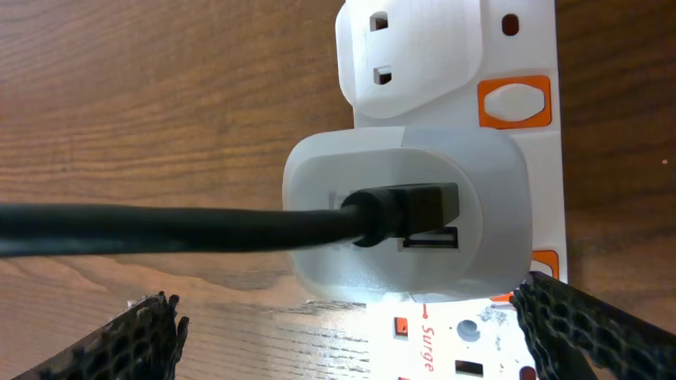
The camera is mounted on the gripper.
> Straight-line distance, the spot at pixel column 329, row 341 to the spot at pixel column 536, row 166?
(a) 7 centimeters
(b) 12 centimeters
b
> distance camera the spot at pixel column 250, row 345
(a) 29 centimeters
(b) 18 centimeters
b
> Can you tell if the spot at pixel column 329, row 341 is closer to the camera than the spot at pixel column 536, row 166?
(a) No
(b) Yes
a
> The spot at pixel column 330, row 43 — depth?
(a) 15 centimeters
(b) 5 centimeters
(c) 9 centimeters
a
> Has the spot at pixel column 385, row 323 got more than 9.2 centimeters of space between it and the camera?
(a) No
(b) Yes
b
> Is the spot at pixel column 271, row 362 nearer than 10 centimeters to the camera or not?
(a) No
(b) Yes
a
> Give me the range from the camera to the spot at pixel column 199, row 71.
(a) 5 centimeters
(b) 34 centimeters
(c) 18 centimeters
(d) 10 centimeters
c
